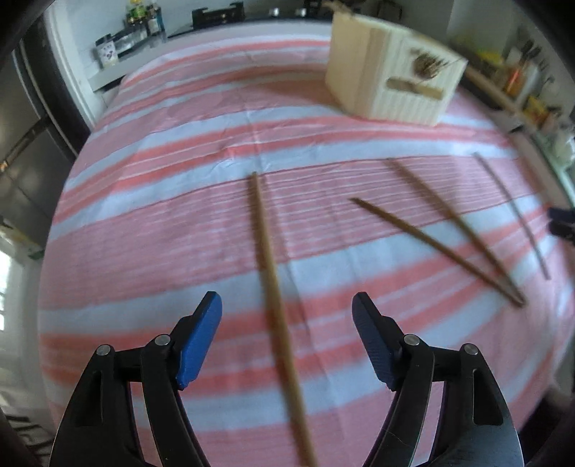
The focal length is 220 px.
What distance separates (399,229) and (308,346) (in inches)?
4.55

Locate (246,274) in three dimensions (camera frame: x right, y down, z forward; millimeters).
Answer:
(-27, 25, 148)

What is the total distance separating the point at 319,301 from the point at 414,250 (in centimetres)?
8.9

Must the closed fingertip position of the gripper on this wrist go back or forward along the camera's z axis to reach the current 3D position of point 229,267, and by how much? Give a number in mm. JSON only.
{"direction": "forward", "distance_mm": 20}

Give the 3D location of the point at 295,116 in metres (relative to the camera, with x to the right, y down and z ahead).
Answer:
(0.011, -0.141, 0.229)

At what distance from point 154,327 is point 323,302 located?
0.12 m

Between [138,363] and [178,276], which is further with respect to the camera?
[178,276]

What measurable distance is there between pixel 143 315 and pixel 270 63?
1.414 feet

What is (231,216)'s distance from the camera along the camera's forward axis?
168 mm

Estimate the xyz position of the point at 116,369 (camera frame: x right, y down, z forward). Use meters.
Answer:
(-0.064, 0.050, 0.055)

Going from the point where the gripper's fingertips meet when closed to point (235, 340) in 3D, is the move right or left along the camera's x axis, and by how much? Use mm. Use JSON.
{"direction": "left", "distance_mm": 31}

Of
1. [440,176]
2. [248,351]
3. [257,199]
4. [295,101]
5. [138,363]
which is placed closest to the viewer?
[138,363]

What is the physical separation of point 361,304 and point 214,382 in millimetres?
103

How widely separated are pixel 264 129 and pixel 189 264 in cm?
15.7

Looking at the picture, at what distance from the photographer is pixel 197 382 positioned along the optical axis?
4.46 inches

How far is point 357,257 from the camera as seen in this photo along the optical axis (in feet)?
0.51

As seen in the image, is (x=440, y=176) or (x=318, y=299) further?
(x=440, y=176)

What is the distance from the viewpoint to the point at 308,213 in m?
0.17

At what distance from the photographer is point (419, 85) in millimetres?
182

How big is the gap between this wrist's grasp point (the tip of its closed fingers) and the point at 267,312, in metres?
0.02

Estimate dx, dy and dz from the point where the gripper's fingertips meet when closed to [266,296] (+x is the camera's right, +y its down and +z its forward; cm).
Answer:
(-1.3, 0.4, 1.1)

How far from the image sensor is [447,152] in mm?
220

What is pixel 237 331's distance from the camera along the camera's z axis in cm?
13.1

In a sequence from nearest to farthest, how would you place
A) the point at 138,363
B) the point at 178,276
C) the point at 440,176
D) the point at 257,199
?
the point at 138,363 < the point at 178,276 < the point at 257,199 < the point at 440,176

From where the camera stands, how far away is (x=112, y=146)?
215mm

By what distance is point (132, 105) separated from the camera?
0.884 ft
